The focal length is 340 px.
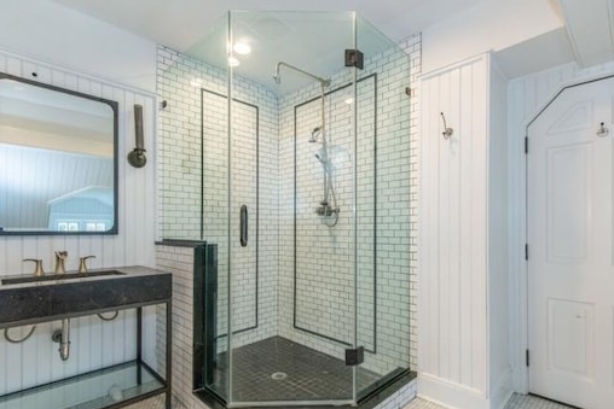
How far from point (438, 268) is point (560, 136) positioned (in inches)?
47.2

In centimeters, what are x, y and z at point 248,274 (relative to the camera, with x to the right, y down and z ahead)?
(-52, 63, 303)

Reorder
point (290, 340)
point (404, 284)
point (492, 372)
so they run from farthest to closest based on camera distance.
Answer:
1. point (290, 340)
2. point (404, 284)
3. point (492, 372)

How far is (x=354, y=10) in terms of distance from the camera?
7.61 ft

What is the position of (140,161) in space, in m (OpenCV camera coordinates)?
(-1.26, -0.33, 2.63)

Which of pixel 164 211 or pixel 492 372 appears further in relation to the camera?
pixel 164 211

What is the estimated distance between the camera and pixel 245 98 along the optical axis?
288 cm

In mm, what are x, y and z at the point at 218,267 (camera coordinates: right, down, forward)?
(-611, 437, 2360)

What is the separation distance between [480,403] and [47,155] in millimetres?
3160

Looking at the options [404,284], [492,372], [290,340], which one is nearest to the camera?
[492,372]

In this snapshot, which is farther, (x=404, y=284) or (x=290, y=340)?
(x=290, y=340)

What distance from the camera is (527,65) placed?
2.27m

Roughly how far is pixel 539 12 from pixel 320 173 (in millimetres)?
1761

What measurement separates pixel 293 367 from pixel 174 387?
84 centimetres

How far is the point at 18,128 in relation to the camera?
7.06ft

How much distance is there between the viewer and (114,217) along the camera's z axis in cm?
250

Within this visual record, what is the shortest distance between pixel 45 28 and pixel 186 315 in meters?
2.08

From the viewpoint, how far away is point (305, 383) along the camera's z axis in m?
2.26

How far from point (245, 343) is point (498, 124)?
8.26 ft

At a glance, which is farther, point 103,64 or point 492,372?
point 103,64

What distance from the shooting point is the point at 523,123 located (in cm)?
240

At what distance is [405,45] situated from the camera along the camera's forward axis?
2.58 meters

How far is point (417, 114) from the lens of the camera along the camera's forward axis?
8.16 ft
